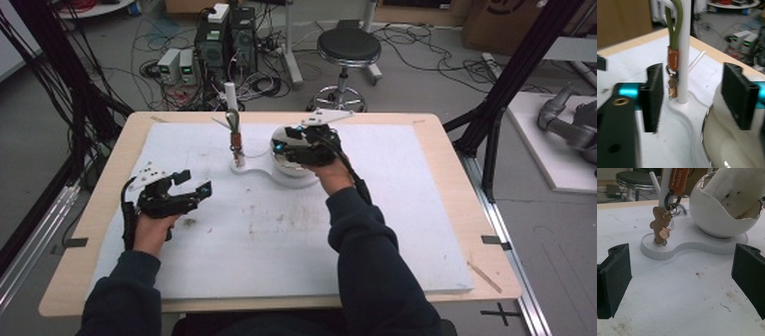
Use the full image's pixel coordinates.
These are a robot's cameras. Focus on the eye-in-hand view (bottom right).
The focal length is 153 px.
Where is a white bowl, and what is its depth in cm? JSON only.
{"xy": [719, 213], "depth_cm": 24.9}
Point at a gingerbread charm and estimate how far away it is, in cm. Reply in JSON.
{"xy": [661, 223], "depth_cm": 22.1}
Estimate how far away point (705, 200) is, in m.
0.255
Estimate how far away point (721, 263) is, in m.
0.263
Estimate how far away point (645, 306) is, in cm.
17.3
